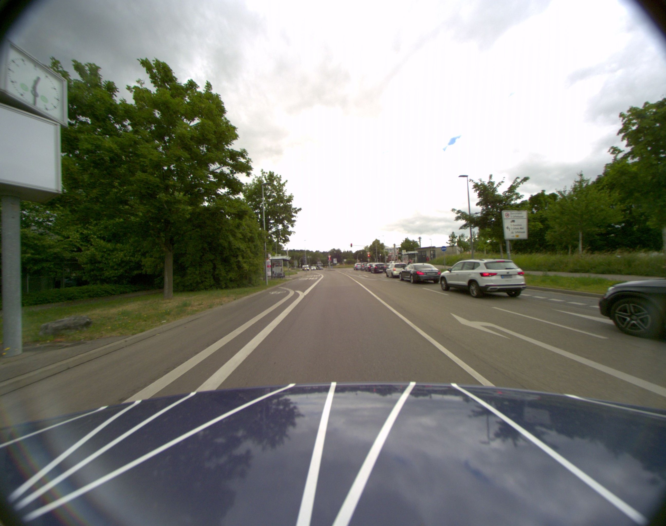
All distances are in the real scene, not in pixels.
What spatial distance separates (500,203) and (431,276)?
6.63m

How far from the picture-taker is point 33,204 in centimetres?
429

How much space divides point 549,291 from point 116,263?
25666 millimetres

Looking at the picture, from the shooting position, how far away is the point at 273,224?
24441mm

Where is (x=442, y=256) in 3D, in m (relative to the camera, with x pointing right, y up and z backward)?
(20.01, 1.70, -43.41)

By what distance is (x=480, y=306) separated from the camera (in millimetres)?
8703

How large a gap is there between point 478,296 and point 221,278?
1410 cm

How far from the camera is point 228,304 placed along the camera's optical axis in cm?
963

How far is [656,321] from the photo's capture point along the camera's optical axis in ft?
13.5

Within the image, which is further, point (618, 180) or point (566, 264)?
point (566, 264)

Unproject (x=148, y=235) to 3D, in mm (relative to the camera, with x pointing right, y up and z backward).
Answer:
(-7504, 1193, -9430)

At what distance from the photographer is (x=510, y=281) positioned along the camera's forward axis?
8.90 metres

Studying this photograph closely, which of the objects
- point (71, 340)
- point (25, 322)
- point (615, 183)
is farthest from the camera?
point (615, 183)

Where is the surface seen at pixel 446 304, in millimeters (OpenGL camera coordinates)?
(4422, -1525, -9242)

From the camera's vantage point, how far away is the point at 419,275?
1571 cm

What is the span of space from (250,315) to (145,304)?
5685 mm

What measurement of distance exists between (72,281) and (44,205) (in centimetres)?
2571

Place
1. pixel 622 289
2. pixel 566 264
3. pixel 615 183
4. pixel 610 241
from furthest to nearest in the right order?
pixel 610 241, pixel 566 264, pixel 622 289, pixel 615 183

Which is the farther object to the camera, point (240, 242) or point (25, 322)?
point (240, 242)

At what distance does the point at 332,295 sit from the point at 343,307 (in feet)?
11.6

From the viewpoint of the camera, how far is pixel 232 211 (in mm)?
9114

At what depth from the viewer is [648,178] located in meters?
8.11

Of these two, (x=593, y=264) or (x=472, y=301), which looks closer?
(x=472, y=301)
